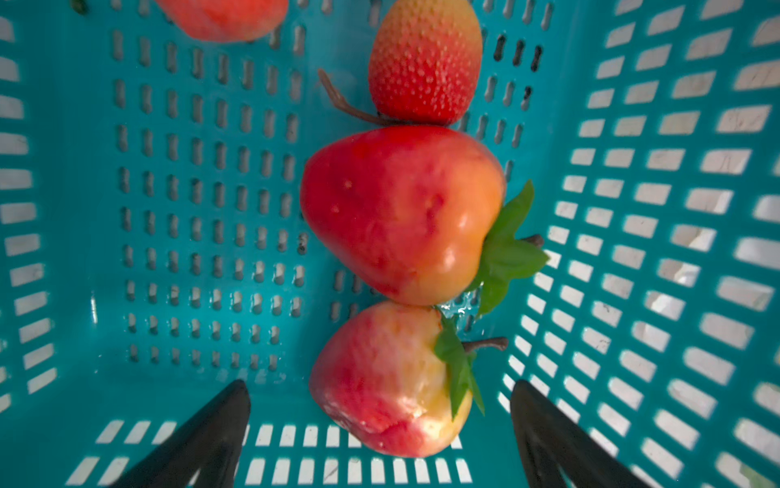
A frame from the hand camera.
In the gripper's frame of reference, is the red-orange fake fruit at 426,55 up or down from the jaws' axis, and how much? 10 cm up.
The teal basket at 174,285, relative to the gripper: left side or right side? Left.
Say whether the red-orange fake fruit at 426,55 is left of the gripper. No.
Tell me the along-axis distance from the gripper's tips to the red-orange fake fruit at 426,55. ~4 cm.
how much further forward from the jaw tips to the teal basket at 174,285 ~4 cm.
